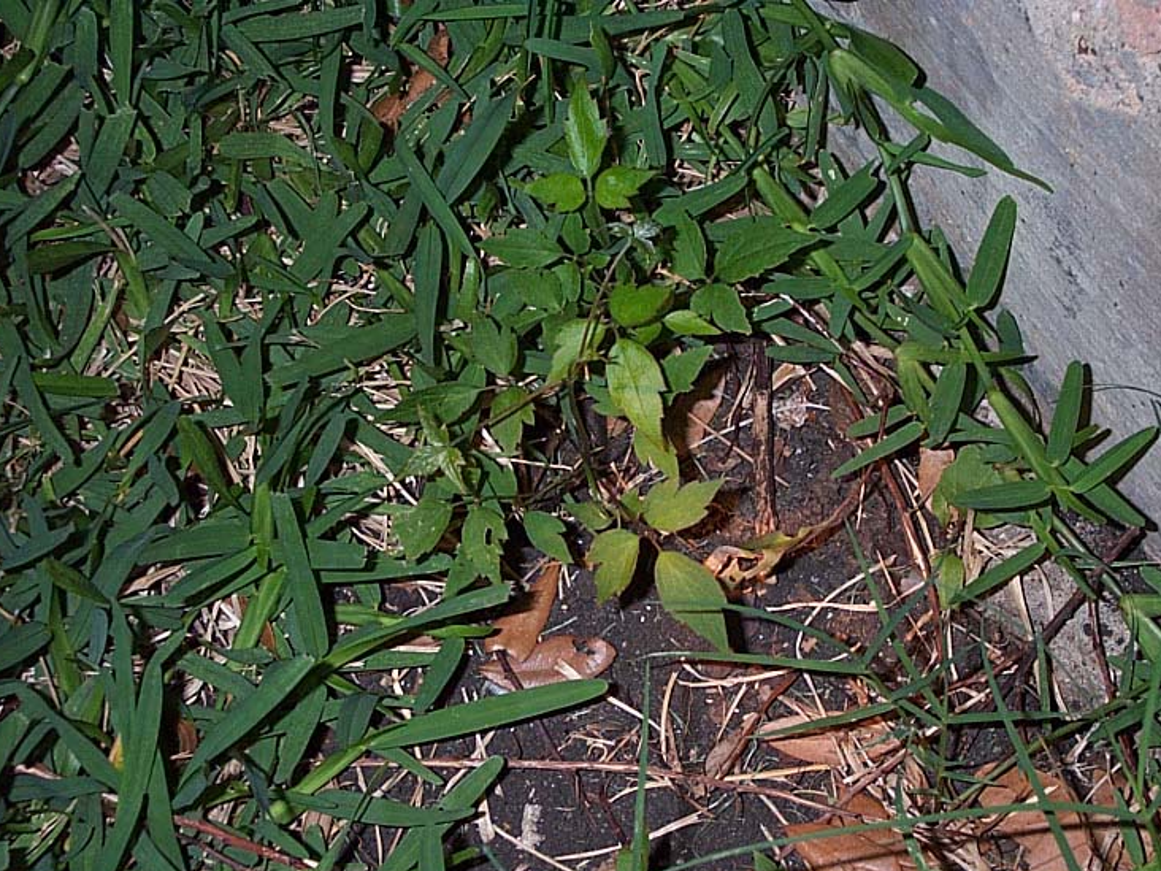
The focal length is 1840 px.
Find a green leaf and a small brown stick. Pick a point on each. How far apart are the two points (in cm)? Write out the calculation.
Green leaf: pixel (249, 711), depth ≈ 60.7 cm
Small brown stick: pixel (625, 771), depth ≈ 63.5 cm
Offset across the image ≈ 12.6 cm
Depth offset = 63.5 − 60.7 = 2.8 cm
Distance = √(offset across the image² + depth offset²) = √(12.6² + 2.8²) = 12.9 cm
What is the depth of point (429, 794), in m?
0.632
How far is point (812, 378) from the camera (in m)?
0.696
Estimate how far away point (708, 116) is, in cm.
71.3
